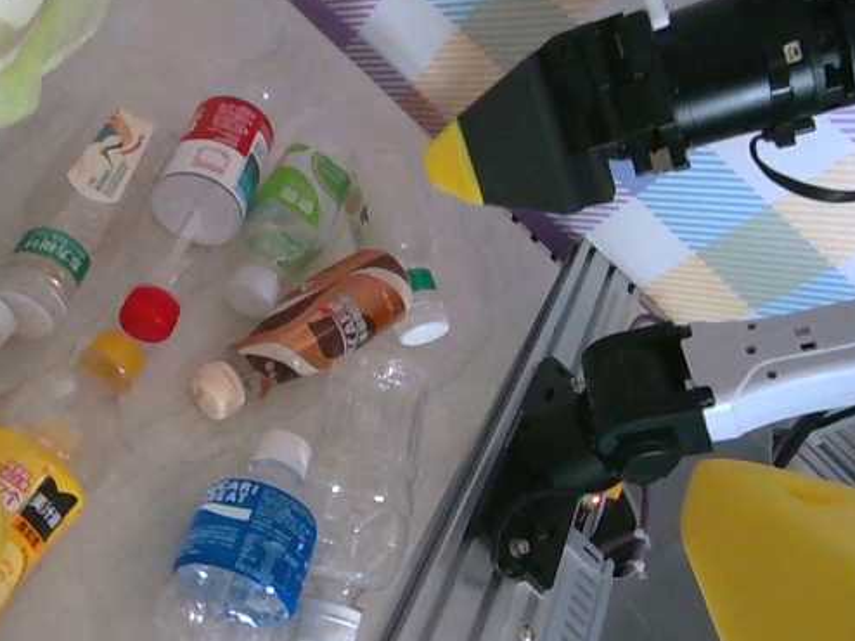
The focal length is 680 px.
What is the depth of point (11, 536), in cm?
27.2
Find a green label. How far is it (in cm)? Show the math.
Location: (47, 243)
Endpoints: (24, 234), (89, 267)
Size in pixels = √((89 - 24)² + (267 - 234)²) = 73 px
Real size ≈ 3.8 cm
Depth = focal length · real size / size in pixels = 680 · 3.8 / 73 = 35.4 cm
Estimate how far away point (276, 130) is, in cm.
59.6
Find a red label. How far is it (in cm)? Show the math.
Location: (232, 122)
Endpoints: (196, 116), (272, 135)
Size in pixels = √((272 - 196)² + (135 - 116)²) = 78 px
Real size ≈ 5.6 cm
Depth = focal length · real size / size in pixels = 680 · 5.6 / 78 = 48.8 cm
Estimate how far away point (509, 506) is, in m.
0.480
